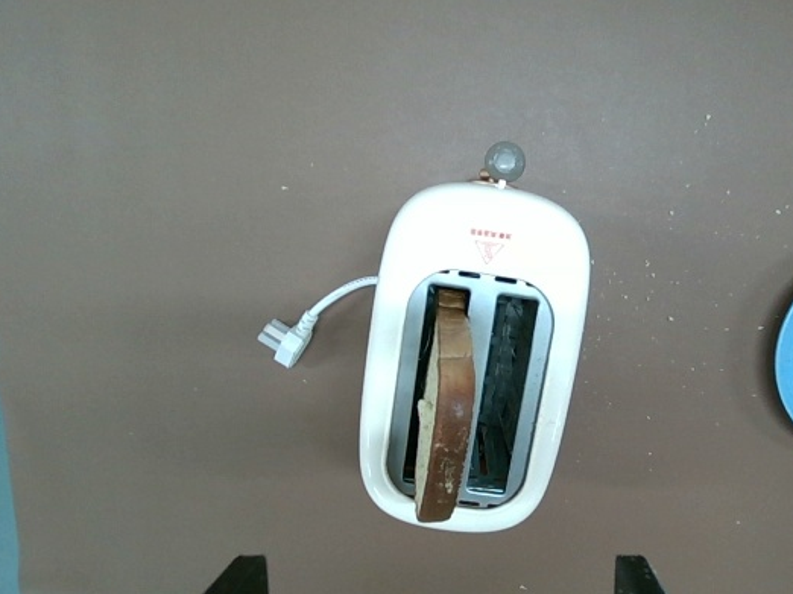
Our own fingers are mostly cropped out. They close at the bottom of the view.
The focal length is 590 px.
**Question:** How far forward of the tool tip is the toaster near [476, 271], along the tool axis? No need to be exact.
**Answer:** 0.19 m.

**Question:** How far is the toaster near [476, 271] from the tool's pointing line, up or down, in the wrist camera image? No need to be exact.
**Answer:** 0.09 m up.

